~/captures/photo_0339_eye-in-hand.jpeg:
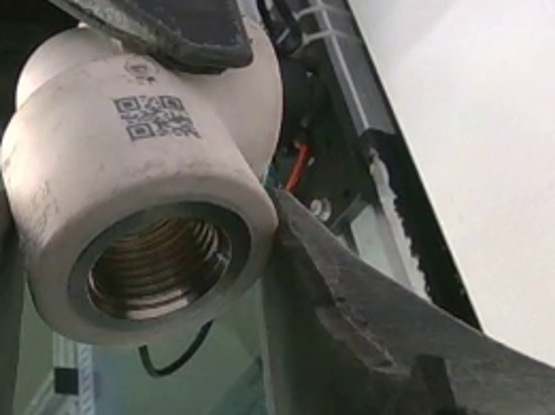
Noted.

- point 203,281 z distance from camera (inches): 5.1
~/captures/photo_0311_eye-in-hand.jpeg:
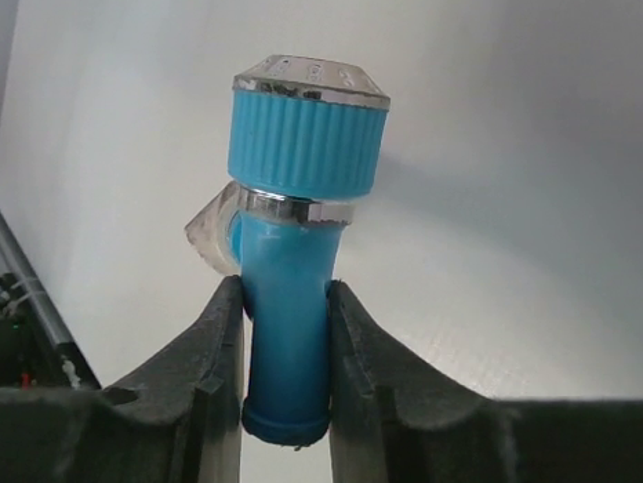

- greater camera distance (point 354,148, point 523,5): point 523,5
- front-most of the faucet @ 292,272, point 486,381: faucet @ 292,272
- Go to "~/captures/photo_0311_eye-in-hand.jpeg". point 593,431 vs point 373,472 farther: point 373,472
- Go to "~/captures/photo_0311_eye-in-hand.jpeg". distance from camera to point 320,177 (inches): 4.6
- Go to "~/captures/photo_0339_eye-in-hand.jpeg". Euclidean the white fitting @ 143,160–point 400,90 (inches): 15.5
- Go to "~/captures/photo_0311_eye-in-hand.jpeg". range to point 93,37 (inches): 16.4
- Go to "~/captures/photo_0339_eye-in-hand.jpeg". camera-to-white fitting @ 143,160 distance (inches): 4.3
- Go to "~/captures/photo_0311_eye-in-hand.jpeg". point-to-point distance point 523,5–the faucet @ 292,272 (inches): 4.7
